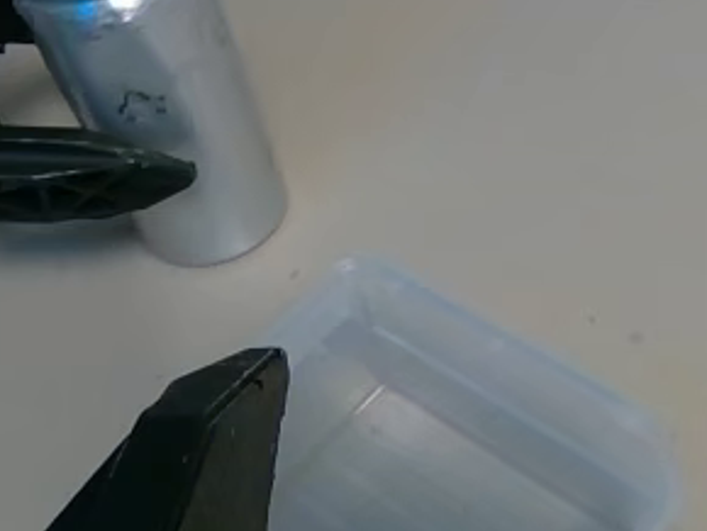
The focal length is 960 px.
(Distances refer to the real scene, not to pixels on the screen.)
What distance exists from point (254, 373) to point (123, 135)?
0.21 metres

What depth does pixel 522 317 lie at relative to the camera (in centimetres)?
31.2

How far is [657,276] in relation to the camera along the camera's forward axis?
12.28 inches

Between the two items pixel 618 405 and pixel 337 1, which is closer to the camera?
pixel 618 405

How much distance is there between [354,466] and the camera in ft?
0.94

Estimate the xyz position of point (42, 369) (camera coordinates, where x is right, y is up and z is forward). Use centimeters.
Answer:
(-10.5, -3.6, 34.4)

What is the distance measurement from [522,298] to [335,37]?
185 millimetres

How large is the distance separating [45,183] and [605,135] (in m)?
0.20

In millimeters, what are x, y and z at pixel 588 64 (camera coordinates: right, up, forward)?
(98, 84, 400)

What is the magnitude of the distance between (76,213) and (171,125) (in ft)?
0.13

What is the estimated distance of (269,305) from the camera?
1.118 feet

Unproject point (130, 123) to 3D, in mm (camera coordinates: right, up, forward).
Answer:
(-67, 43, 312)

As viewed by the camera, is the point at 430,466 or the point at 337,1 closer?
the point at 430,466

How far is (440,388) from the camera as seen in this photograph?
0.981ft

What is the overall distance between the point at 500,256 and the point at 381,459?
0.09 metres

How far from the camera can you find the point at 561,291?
31.6 cm

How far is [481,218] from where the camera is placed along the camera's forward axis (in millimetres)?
349

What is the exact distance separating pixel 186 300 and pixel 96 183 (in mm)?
62

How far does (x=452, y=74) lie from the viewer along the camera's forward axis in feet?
1.36

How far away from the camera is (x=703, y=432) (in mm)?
268
